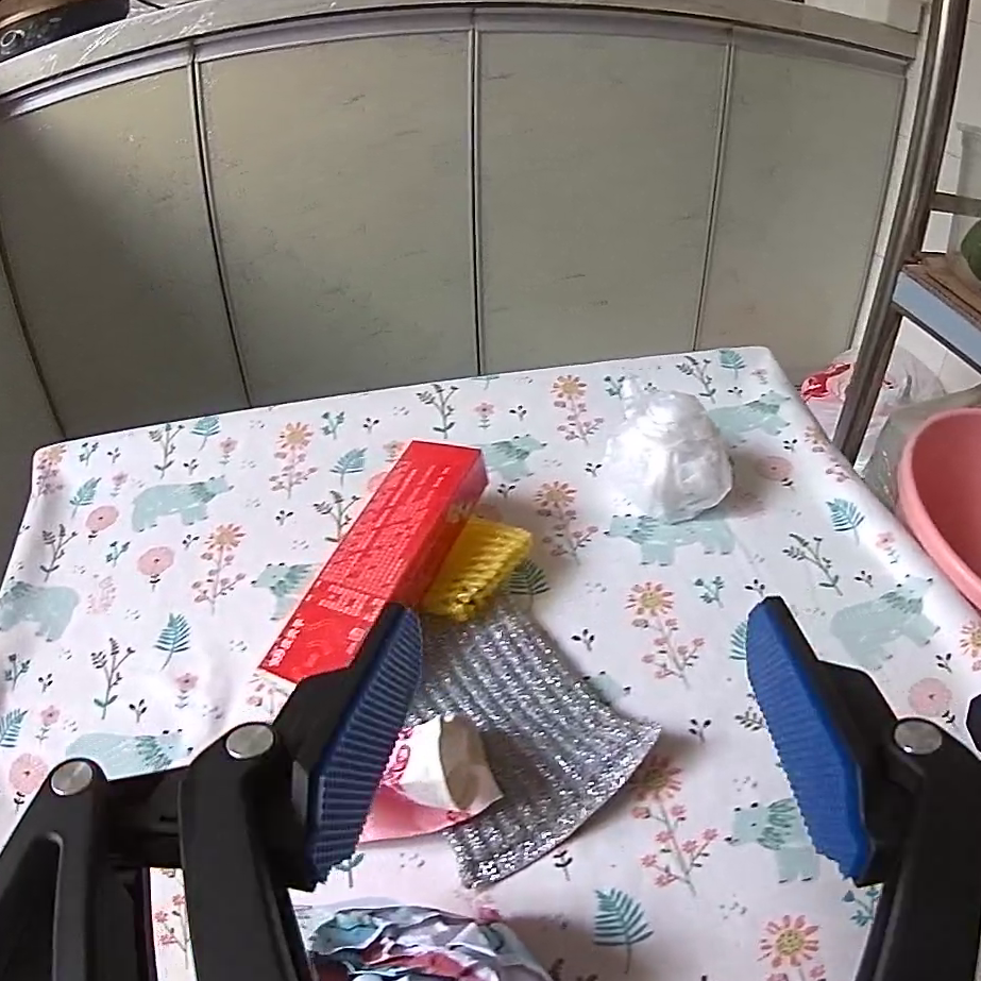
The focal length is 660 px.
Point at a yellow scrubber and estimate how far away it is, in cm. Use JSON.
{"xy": [481, 570], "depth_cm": 27.4}
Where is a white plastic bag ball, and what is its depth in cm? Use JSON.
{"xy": [667, 458], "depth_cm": 31.5}
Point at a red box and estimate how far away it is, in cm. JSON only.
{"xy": [382, 563], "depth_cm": 25.3}
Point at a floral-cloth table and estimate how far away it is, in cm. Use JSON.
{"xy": [700, 575], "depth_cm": 31.1}
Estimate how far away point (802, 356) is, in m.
1.274
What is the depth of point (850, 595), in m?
0.301
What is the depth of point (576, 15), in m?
0.774
